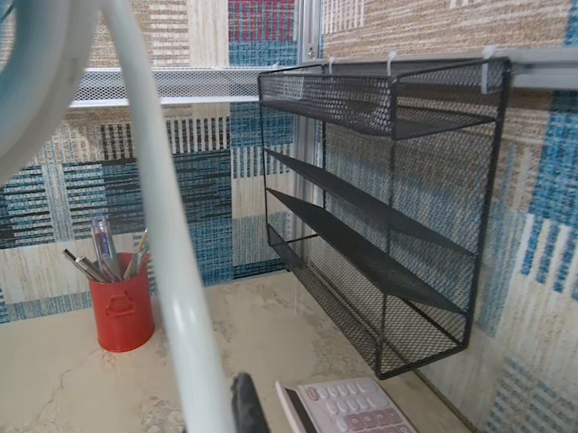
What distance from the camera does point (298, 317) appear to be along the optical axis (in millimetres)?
633

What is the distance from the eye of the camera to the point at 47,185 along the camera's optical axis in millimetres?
572

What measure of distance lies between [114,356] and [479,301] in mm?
500

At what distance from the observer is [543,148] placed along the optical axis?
378mm

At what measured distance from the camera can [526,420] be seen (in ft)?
1.413

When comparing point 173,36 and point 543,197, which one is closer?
point 543,197

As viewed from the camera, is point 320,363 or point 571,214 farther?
point 320,363

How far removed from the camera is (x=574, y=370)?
15.23 inches

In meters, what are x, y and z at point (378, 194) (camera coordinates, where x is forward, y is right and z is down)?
(0.592, 0.136, -0.034)

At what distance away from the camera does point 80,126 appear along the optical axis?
1.853 feet

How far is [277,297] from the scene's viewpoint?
0.681 m

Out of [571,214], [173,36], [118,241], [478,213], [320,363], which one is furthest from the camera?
[118,241]

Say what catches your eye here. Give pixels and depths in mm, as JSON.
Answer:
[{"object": "pen cup", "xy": [124, 312], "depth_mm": 497}, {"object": "calculator", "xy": [362, 430], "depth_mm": 427}]

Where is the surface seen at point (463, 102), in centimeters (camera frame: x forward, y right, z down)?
(39.4, 17.3, -11.0)

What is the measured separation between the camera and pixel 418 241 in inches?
20.40

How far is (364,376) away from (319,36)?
0.544 metres

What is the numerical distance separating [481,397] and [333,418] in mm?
179

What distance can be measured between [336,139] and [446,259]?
27.7 centimetres
